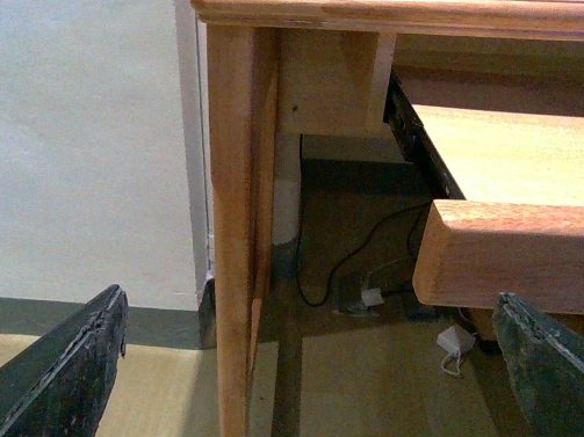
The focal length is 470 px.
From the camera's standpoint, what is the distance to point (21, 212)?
780 mm

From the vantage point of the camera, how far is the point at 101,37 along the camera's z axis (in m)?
0.621

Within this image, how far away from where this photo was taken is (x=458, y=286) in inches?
8.17

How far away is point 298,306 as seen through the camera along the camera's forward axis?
1094 millimetres

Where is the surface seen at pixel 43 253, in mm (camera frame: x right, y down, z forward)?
(-457, 64, 827)

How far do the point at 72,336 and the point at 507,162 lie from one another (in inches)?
10.77

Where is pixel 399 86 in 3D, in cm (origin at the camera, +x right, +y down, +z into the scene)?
(8.9, -11.0, 38.6)

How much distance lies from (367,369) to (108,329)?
0.930 meters

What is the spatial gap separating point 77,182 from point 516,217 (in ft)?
2.325

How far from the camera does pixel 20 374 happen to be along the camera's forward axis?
69 millimetres

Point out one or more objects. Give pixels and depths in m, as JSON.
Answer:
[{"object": "desk leg", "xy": [232, 250], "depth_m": 0.466}]

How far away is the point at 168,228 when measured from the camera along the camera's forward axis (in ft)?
2.605

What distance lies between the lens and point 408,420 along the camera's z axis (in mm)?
862

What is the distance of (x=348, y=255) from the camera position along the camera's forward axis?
1264 mm

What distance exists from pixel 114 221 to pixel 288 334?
0.452 m

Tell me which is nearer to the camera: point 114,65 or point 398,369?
point 114,65

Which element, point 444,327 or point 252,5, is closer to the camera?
point 252,5
